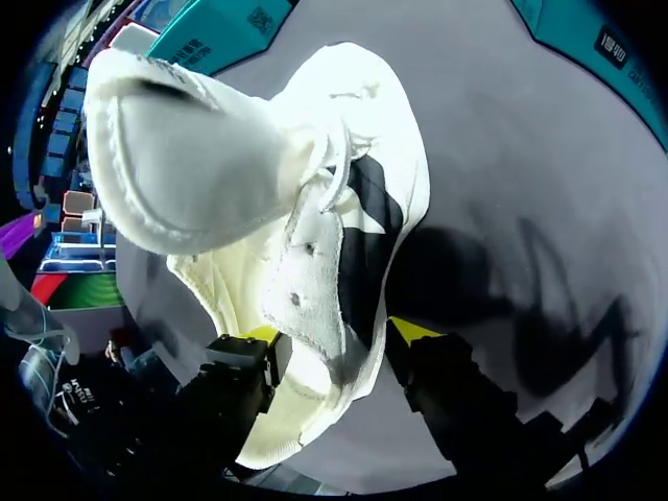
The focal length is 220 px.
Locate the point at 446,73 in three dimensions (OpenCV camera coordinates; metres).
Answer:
(0.096, -0.149, 0.138)

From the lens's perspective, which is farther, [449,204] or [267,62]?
[267,62]

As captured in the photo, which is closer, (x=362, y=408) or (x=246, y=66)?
(x=362, y=408)

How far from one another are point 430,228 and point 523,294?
0.299 ft

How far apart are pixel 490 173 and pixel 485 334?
0.389 ft

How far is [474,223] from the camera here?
0.442 ft

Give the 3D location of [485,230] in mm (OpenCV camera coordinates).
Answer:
(103, -7, 131)

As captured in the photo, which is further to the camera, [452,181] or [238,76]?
[238,76]

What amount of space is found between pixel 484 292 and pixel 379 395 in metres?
0.120

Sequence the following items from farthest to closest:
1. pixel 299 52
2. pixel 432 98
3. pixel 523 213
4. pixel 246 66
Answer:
1. pixel 246 66
2. pixel 299 52
3. pixel 432 98
4. pixel 523 213

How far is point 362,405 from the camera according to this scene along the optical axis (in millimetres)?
159

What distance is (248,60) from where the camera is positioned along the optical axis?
0.236 metres

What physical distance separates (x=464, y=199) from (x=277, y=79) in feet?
0.795

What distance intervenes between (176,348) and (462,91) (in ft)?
1.743

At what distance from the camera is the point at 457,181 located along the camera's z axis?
5.49 inches

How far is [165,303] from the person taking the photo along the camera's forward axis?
294 mm

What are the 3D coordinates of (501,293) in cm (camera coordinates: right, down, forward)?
(11.7, 3.9, 12.5)

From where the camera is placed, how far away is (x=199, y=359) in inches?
9.94

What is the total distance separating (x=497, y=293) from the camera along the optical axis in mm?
126

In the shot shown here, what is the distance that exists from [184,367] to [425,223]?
44.0cm

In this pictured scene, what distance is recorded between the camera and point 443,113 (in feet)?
0.467

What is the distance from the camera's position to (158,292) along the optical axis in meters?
0.308

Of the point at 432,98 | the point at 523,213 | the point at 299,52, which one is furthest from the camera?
the point at 299,52
